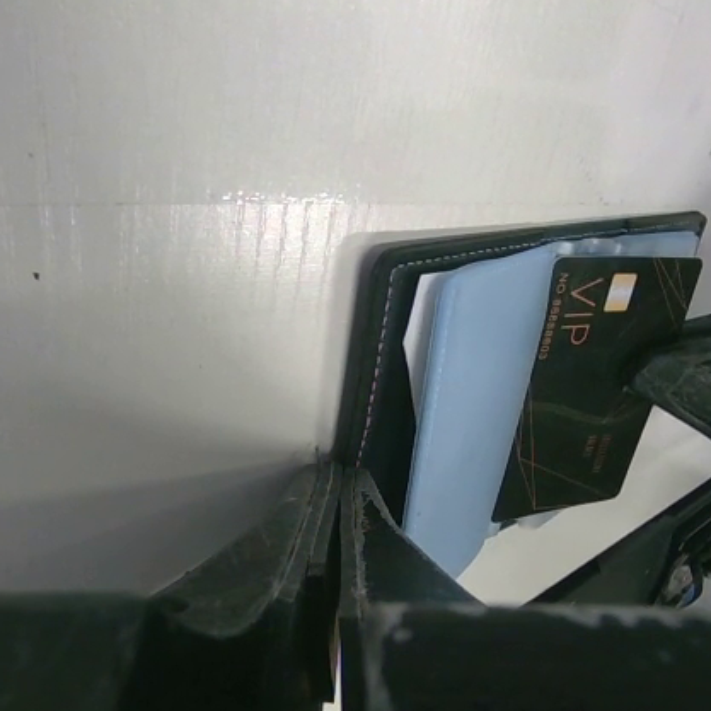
* **end effector approach distance the dark card near (614, 306):** 5.6 cm
* **side offset from the jaws to the dark card near (614, 306):** 7.6 cm right
